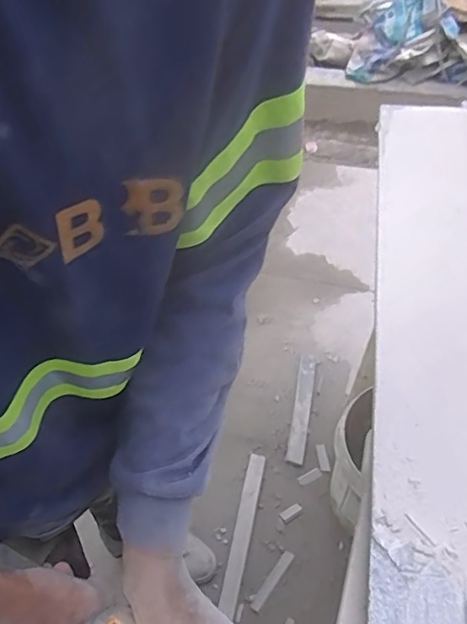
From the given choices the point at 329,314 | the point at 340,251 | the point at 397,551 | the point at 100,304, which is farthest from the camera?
the point at 340,251

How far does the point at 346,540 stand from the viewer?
1.244 metres

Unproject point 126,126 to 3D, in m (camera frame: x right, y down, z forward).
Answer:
(-0.046, -0.076, 0.242)

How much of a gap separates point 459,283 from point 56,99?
25.36 inches

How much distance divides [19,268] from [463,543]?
1.573ft

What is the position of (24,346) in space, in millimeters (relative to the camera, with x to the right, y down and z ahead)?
(-116, 19, 291)

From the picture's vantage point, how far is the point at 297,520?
1.288 meters

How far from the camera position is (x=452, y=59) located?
242.2cm

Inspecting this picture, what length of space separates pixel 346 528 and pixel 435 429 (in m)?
0.762

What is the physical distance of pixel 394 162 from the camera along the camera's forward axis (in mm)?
918

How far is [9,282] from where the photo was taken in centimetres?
25.9

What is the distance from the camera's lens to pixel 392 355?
664 mm

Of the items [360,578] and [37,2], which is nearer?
[37,2]

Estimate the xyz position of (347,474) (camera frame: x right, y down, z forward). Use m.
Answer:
(0.228, 0.329, 1.091)

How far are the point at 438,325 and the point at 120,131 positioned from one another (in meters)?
0.561

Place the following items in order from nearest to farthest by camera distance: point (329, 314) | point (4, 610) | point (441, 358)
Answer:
1. point (4, 610)
2. point (441, 358)
3. point (329, 314)

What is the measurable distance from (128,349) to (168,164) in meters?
0.127

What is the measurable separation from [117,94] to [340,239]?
1737mm

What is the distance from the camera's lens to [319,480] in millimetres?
1361

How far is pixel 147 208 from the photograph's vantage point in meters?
0.277

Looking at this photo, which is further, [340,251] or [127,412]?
[340,251]

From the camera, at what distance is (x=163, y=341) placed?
0.363 metres

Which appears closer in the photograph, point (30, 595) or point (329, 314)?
point (30, 595)
